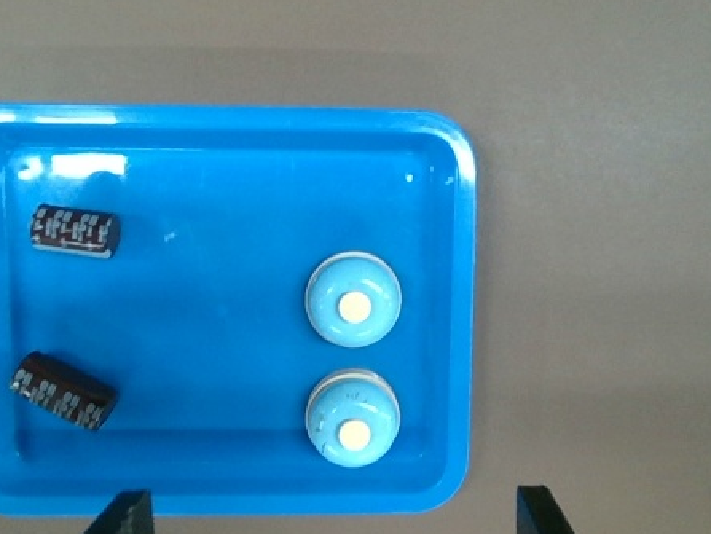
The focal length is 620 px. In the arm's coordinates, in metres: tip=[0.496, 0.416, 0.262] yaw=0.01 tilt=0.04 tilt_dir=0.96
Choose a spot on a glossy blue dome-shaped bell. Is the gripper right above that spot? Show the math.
Glossy blue dome-shaped bell: at (351, 297)
Spot straight below the gripper: (346, 339)
Gap right in the image: about 0.004 m
Gap up in the image: about 0.028 m
Image right, in the arm's axes = (cos(yaw), sin(yaw)) = (cos(0.01), sin(0.01)) = (1.000, 0.010)
Image up, in the arm's axes = (-sin(yaw), cos(yaw)) = (-0.010, 1.000)
Move = gap right * image right + gap up * image up = 0.004 * (1.000, 0.010) + 0.028 * (-0.010, 1.000) = (0.004, 0.028) m
Target = tip + move = (0.496, 0.416) + (0.004, 0.028) = (0.500, 0.444) m
Distance to move = sqrt(0.004^2 + 0.028^2) = 0.028 m
Lined up (within 0.02 m)? 0.028 >= 0.02, so no
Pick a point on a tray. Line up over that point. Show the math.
Tray: at (231, 200)
Spot straight below the gripper: (346, 339)
Gap right in the image: about -0.075 m
Gap up in the image: about 0.090 m
Image right, in the arm's axes = (cos(yaw), sin(yaw)) = (cos(0.01), sin(0.01)) = (1.000, 0.010)
Image up, in the arm's axes = (-sin(yaw), cos(yaw)) = (-0.010, 1.000)
Move = gap right * image right + gap up * image up = -0.075 * (1.000, 0.010) + 0.090 * (-0.010, 1.000) = (-0.076, 0.089) m
Target = tip + move = (0.496, 0.416) + (-0.076, 0.089) = (0.420, 0.505) m
Distance to move = sqrt((-0.076)^2 + 0.089^2) = 0.117 m
Lined up before moving (within 0.02 m)? 0.117 >= 0.02, so no
